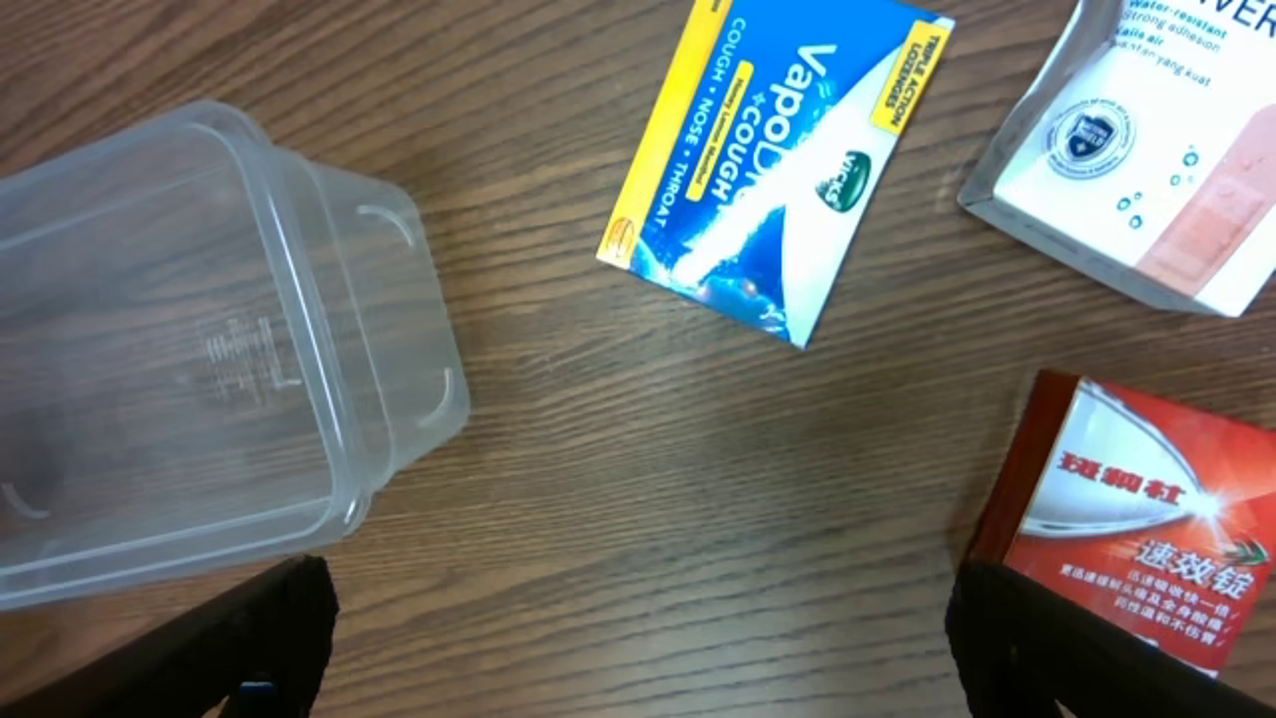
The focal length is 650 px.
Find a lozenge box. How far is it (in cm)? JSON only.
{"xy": [800, 72], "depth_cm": 20.8}
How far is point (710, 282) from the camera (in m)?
0.23
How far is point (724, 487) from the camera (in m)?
0.26
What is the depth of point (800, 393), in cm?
25.0
